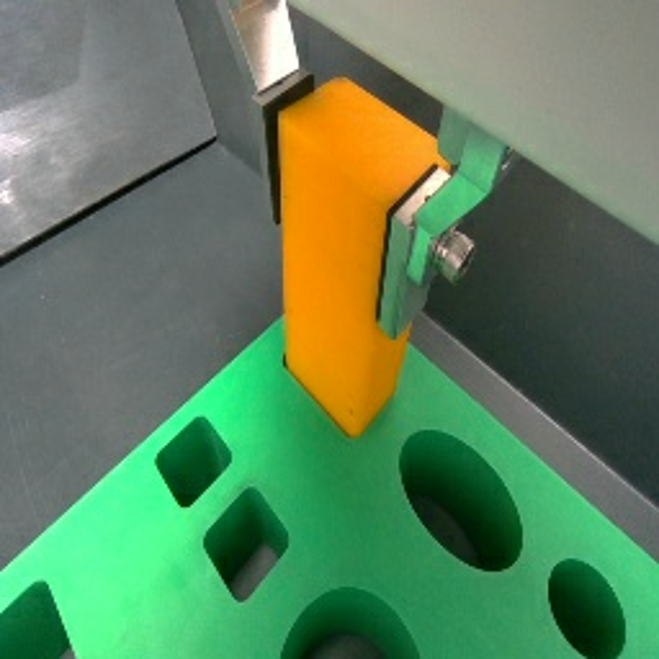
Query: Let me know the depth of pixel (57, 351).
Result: roughly 279 millimetres
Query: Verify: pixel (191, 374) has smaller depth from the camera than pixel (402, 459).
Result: nope
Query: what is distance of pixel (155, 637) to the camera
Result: roughly 144 millimetres
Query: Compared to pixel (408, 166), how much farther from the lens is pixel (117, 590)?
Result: roughly 33 millimetres
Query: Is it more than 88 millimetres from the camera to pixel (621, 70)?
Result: nope
